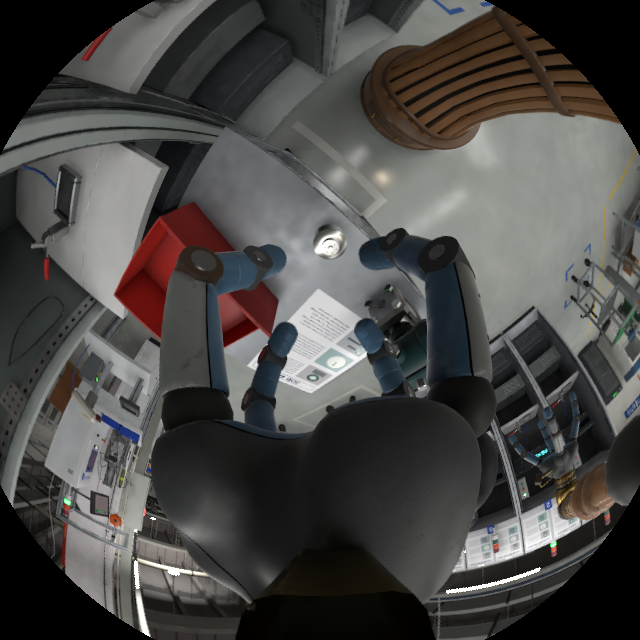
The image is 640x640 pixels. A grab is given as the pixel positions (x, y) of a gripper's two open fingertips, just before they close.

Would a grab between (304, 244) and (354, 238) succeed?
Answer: Yes

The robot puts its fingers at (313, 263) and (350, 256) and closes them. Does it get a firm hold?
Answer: No

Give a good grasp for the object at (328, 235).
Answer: [[306, 244], [351, 237]]

